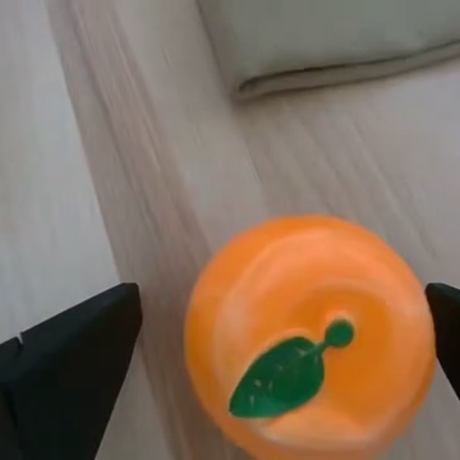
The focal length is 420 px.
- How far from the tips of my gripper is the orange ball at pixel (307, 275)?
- Estimated at 1.2 inches.
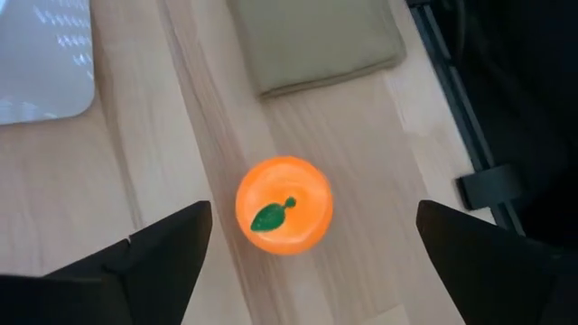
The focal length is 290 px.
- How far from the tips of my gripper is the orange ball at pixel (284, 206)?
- Estimated at 1.6 inches.
